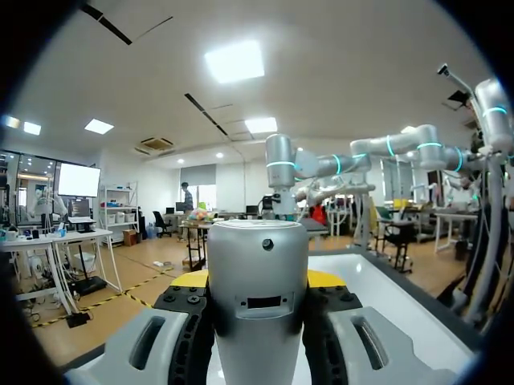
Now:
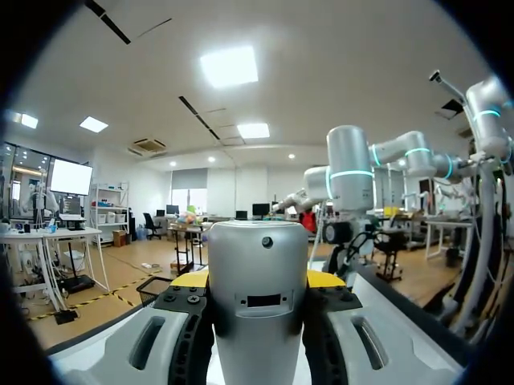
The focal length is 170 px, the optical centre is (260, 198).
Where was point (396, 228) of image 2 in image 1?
[406, 221]
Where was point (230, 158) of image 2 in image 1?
[238, 153]
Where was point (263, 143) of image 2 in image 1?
[272, 138]
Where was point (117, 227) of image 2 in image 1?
[127, 226]
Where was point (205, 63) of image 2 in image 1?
[209, 60]
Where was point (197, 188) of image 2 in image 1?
[206, 184]
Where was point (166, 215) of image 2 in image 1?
[176, 212]
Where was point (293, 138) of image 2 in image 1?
[301, 131]
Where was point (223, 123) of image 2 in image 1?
[230, 118]
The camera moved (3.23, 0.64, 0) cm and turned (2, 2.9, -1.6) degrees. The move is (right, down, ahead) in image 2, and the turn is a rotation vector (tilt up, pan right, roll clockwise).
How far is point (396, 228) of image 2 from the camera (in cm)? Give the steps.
Match in image 1: (406, 221)
Lens distortion: too large to triangulate
Estimated depth ≈ 170.8 cm
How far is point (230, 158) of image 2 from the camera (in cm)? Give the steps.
Match in image 1: (238, 153)
Lens distortion: small
With the camera's turn undone = (238, 153) rotated by (-2, -2.9, 1.6) degrees = (231, 158)
Shift in x = 231 − 230 = 1 px, too small to triangulate
Estimated depth ≈ 470.0 cm
